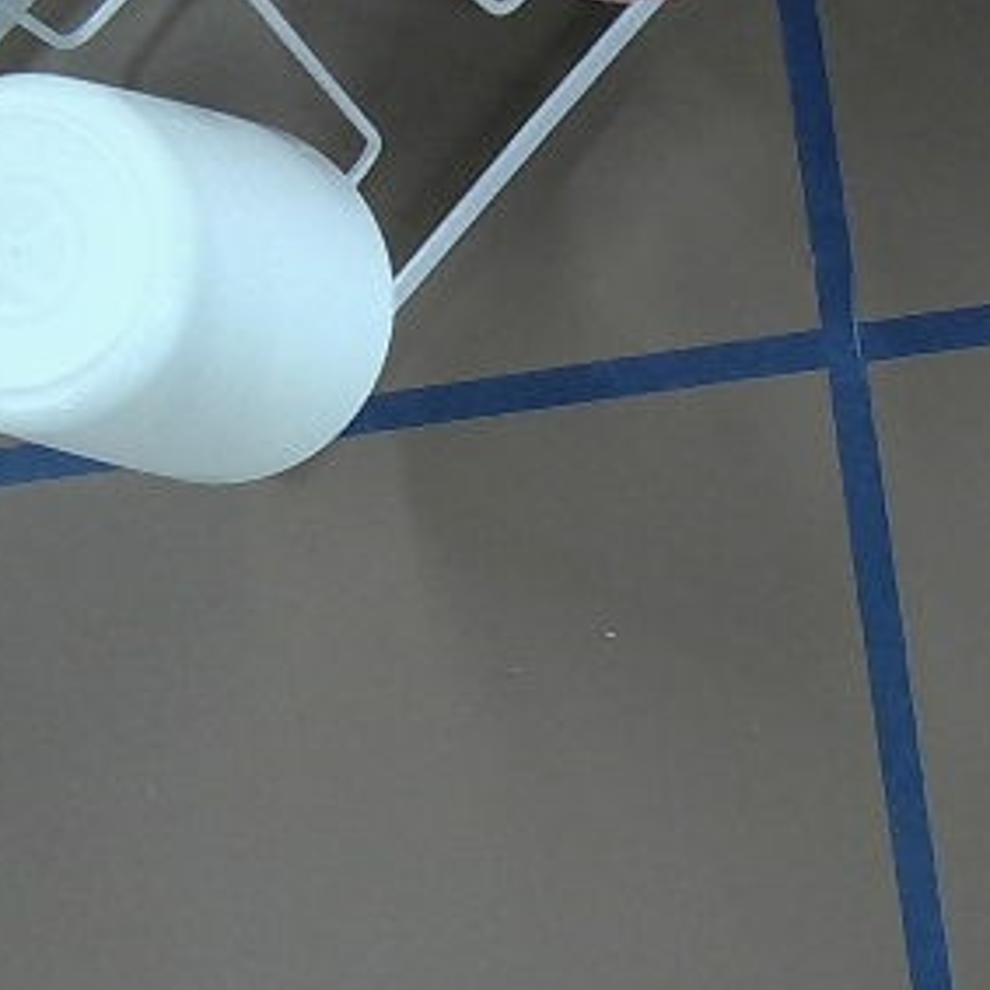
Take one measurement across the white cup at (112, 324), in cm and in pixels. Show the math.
True size ≈ 6.0 cm
Endpoints: (81, 451), (169, 102)
Size in the image = sqrt((169 - 81)^2 + (451 - 102)^2) = 360 px
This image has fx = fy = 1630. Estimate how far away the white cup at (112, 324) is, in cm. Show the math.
Distance from the camera = focal length * true size / size in the image = 1630 * 6.0 / 360 = 27.2 cm
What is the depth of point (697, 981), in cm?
40.6
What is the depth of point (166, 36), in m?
0.42
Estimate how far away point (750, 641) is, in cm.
40.5
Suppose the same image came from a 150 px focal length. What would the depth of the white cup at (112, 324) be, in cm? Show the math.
Distance from the camera = focal length * true size / size in the image = 150 * 6.0 / 360 = 2.5 cm
